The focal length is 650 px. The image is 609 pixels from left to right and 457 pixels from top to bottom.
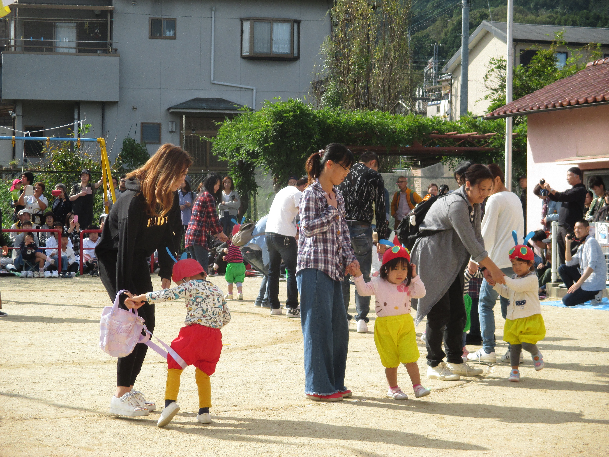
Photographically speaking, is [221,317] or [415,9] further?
[415,9]

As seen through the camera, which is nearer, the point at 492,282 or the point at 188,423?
the point at 188,423

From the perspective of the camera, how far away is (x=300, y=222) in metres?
4.95

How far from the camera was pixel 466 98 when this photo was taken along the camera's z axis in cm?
2472

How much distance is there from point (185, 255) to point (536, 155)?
11743mm

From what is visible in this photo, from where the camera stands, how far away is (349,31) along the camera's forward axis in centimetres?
2225

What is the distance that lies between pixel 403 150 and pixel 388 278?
505 inches

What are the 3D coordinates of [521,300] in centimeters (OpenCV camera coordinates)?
(192, 64, 574)

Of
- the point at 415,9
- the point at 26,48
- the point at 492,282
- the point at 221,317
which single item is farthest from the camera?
the point at 415,9

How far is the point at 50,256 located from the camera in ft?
46.1

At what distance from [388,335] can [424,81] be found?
4383 centimetres

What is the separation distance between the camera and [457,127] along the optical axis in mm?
17781

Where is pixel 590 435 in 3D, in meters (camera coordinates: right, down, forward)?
(1.84, 1.33, 4.17)

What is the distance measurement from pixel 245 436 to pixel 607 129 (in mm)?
12735

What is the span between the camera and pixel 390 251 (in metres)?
5.07

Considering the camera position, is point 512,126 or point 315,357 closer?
point 315,357

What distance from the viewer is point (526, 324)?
569 centimetres

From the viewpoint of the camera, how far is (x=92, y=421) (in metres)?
4.31

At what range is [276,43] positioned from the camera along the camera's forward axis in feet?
86.5

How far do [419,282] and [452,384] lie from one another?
3.53 ft

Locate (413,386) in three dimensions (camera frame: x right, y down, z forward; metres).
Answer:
(0.84, 1.21, 4.96)

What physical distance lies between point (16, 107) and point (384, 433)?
25310 millimetres

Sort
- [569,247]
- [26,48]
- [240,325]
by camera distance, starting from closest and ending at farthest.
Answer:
[240,325] → [569,247] → [26,48]
